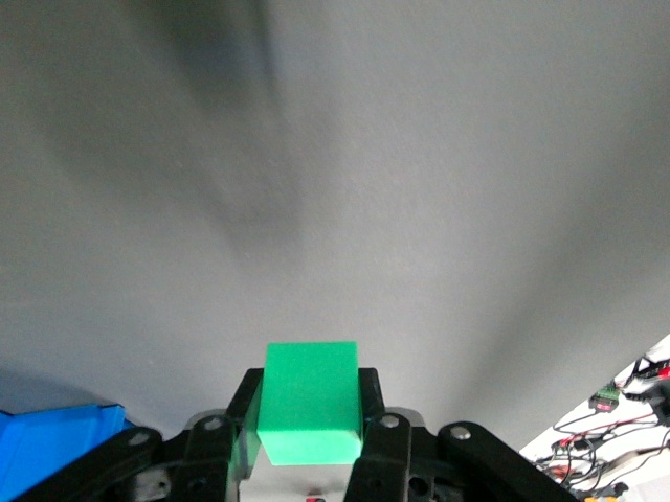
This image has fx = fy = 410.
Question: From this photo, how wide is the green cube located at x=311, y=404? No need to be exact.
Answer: 3 cm or so.

